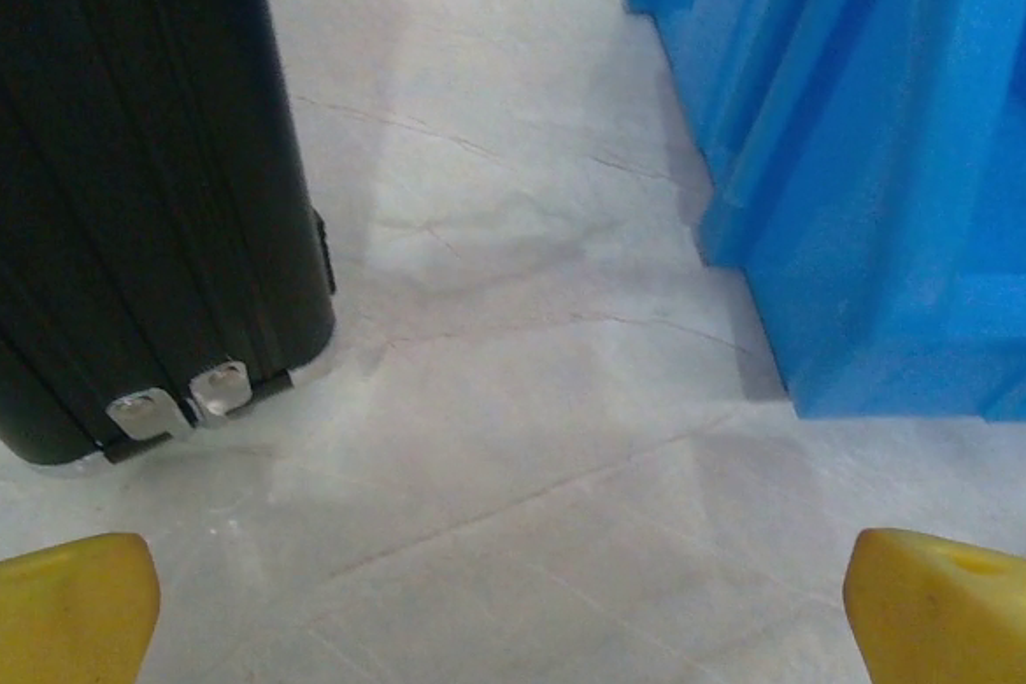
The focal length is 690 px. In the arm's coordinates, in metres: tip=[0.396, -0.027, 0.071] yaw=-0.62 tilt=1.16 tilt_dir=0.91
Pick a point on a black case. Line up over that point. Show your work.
Black case: pixel (135, 256)
Where the gripper would land: (475, 664)
Offset right in the image ≈ -0.059 m
Offset up in the image ≈ 0.045 m
Image right, in the arm's axes = (cos(yaw), sin(yaw)) = (cos(-0.62), sin(-0.62)) = (0.814, -0.581)
Image up, in the arm's axes = (-sin(yaw), cos(yaw)) = (0.581, 0.814)
Move = offset right × image right + offset up × image up = -0.059 × (0.814, -0.581) + 0.045 × (0.581, 0.814) = (-0.022, 0.071) m
New position = tip + move = (0.396, -0.027) + (-0.022, 0.071) = (0.374, 0.044) m
Distance to move = √((-0.022)² + 0.071²) = 0.074 m
Lined up already (within 0.02 m)? 0.074 ≥ 0.02, so no
